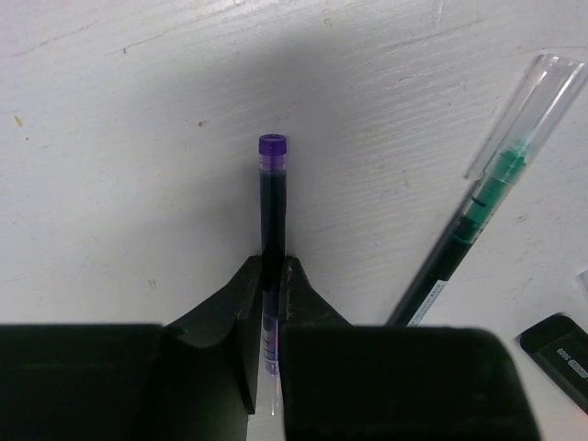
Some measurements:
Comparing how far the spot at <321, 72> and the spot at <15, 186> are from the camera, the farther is the spot at <15, 186>.
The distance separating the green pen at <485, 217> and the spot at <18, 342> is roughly 0.14 m.
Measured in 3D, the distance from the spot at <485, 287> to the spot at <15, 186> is 0.20 m.
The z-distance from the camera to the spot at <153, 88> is 0.12 m.
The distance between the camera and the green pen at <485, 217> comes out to 0.13 m.
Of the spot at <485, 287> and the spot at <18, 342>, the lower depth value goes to the spot at <18, 342>.
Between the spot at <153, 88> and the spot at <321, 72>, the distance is 0.06 m.
